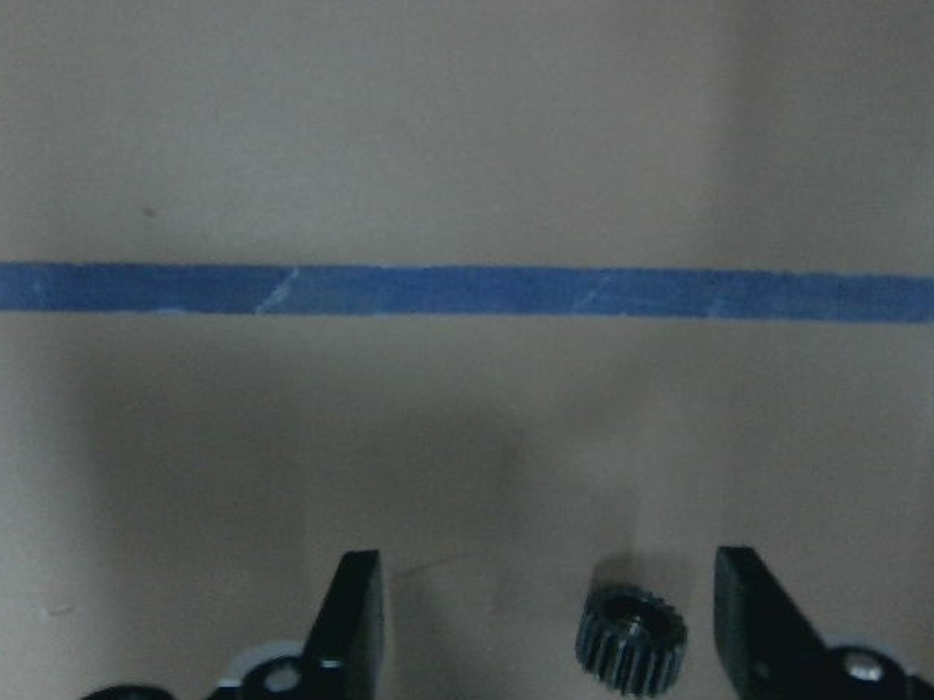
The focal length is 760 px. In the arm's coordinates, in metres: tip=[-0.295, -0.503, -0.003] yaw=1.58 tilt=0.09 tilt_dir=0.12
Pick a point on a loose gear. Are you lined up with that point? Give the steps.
Loose gear: pixel (628, 643)
Spot straight below the gripper: (543, 568)
Offset right in the image ≈ 0.016 m
Offset up in the image ≈ -0.009 m
Image right, in the arm's axes = (cos(yaw), sin(yaw)) = (cos(1.58), sin(1.58)) = (-0.009, 1.000)
Image up, in the arm's axes = (-sin(yaw), cos(yaw)) = (-1.000, -0.009)
Move = offset right × image right + offset up × image up = 0.016 × (-0.009, 1.000) + (-0.009) × (-1.000, -0.009) = (0.009, 0.016) m
New position = tip + move = (-0.295, -0.503) + (0.009, 0.016) = (-0.286, -0.487) m
Length of the move = √(0.009² + 0.016²) = 0.018 m
Lined up (within 0.02 m)? 0.018 < 0.02, so yes
